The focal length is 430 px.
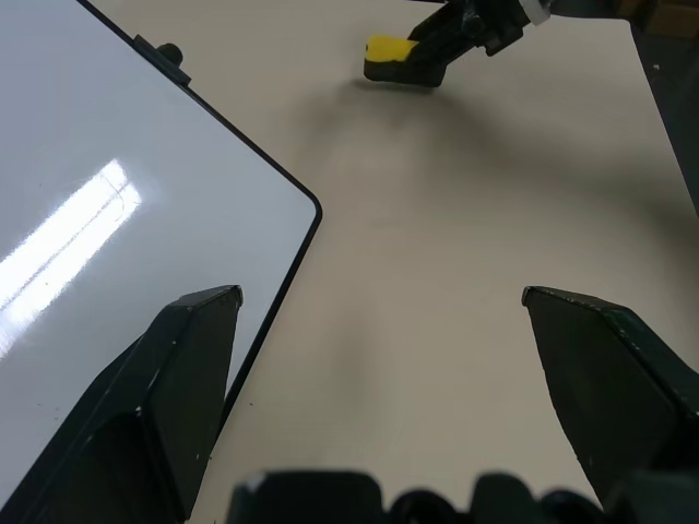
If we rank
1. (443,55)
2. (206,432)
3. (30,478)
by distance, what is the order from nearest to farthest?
(30,478), (206,432), (443,55)

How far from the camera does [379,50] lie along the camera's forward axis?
13.95 inches

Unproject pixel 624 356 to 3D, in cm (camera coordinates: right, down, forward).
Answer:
(4.4, 1.5, 6.8)

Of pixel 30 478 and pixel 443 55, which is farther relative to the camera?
pixel 443 55

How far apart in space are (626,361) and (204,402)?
0.071m

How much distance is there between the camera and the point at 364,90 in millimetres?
391

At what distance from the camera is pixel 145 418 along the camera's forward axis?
0.192 feet

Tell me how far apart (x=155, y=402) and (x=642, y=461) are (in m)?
0.072

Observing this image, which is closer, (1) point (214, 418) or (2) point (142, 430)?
(2) point (142, 430)

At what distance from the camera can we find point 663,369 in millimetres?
64

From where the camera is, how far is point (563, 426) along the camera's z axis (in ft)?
0.279

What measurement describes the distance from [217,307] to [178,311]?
13 millimetres

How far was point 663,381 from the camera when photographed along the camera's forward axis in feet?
0.203

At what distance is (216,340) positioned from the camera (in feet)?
0.282

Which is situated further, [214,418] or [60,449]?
[214,418]

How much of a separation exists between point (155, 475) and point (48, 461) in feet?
0.047

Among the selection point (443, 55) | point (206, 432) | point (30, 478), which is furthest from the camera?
point (443, 55)

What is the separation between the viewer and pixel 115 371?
0.064m

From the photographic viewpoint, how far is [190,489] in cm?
7.0

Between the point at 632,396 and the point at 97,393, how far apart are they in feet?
0.263

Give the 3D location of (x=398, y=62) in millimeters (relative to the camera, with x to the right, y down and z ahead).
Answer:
(39, -164, 349)

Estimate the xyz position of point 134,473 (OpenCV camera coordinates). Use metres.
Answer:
(-0.031, 0.030, 0.060)

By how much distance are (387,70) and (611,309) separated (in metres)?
0.327
